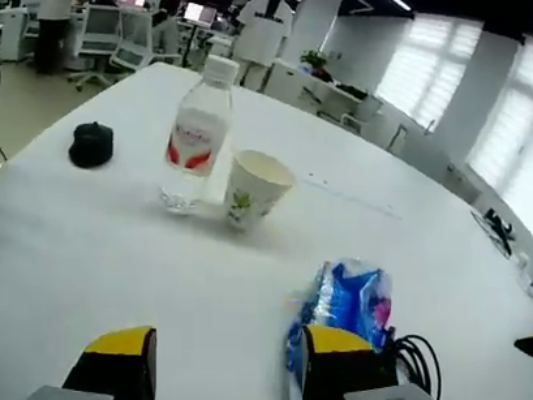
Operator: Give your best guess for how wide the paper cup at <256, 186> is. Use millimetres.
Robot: 86 mm
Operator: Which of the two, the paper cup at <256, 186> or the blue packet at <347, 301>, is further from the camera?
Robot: the paper cup
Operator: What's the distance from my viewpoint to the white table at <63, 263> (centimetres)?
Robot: 21.4 cm
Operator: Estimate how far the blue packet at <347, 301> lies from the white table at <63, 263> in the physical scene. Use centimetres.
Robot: 27.2 cm
